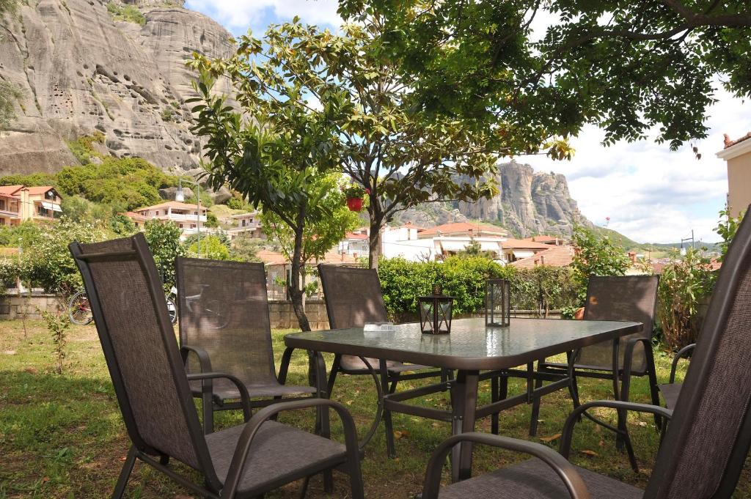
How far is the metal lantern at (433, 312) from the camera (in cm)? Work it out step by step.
Edges: (436, 285), (436, 334)
Physical size ≈ 24.3 cm
Apparent size = 334 − 285 = 49 px
Focal length ≈ 520 px
Distance = focal length × physical size ÷ apparent size = 520 × 24.3 ÷ 49 = 257.9 cm
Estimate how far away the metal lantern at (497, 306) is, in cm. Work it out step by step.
Edges: (498, 278), (497, 327)
Physical size ≈ 27.2 cm
Apparent size = √((498 − 497)² + (327 − 278)²) = 49 px
Distance = focal length × physical size ÷ apparent size = 520 × 27.2 ÷ 49 = 288.7 cm
